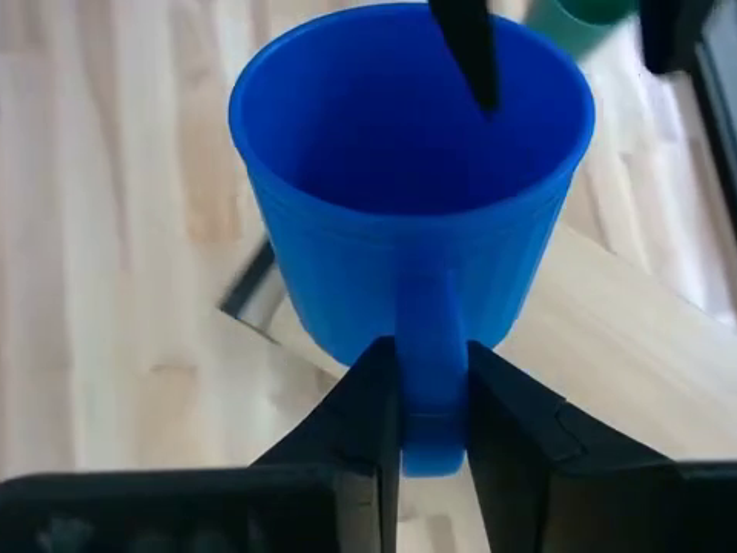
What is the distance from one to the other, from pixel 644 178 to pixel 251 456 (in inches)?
16.67

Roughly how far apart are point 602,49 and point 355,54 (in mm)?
434

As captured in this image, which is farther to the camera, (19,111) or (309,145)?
(19,111)

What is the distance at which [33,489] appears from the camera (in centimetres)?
3.5

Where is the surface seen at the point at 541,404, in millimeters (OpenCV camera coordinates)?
(26, 19, 74)

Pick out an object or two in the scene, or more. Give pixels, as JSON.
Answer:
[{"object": "green cup", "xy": [590, 23]}]

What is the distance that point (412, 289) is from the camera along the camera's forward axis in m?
0.11

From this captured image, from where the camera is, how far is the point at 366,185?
18.6 centimetres

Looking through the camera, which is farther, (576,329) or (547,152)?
(576,329)

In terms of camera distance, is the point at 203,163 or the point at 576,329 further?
the point at 203,163

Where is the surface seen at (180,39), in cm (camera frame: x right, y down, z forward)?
(-16.1, -20.4, 43.5)

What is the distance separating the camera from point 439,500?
1.269 ft

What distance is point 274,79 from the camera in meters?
0.14

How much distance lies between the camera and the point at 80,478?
3.5cm

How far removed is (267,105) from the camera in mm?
139

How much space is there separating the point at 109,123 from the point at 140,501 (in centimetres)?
44.7

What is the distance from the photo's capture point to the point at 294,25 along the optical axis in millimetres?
448

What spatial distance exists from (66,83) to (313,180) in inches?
14.02
